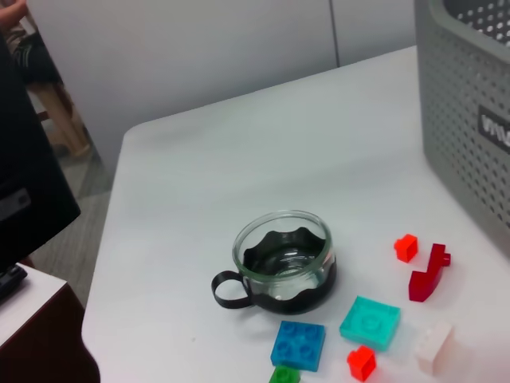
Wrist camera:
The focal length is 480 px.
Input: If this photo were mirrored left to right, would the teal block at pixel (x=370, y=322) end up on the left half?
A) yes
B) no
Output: A
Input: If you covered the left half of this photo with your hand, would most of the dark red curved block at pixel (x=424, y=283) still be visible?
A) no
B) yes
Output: B
